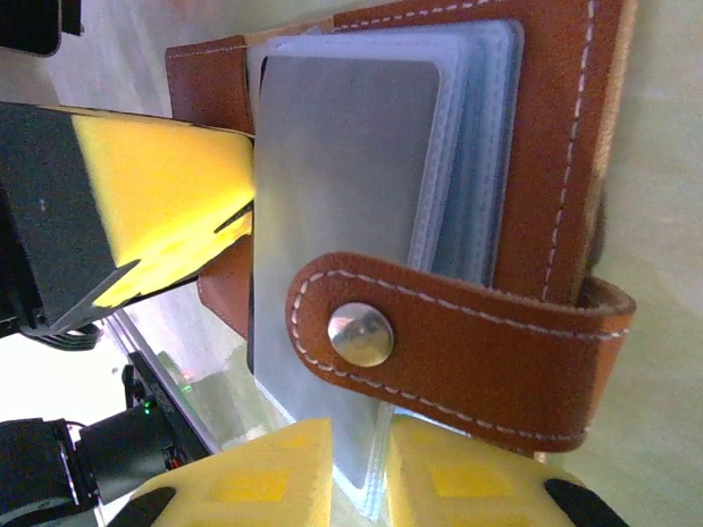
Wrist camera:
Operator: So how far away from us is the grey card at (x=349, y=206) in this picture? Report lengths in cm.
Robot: ~8.2 centimetres
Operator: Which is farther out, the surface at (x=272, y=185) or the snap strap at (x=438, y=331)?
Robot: the surface at (x=272, y=185)
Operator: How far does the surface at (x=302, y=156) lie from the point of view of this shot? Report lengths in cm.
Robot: ~9.0 centimetres
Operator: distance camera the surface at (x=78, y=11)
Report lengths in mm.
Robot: ~151 millimetres
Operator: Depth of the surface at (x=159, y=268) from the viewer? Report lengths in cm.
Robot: ~12.2 centimetres
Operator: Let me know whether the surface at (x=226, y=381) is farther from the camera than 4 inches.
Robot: yep
